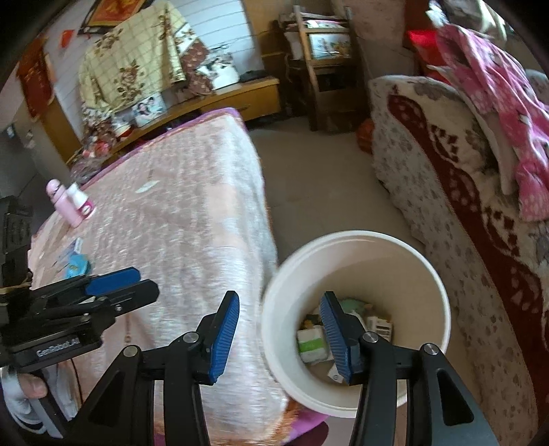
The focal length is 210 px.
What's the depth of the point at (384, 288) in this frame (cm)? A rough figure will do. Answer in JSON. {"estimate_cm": 37}
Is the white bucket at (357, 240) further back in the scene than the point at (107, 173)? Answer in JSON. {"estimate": false}
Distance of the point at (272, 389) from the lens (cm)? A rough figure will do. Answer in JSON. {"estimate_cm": 18}
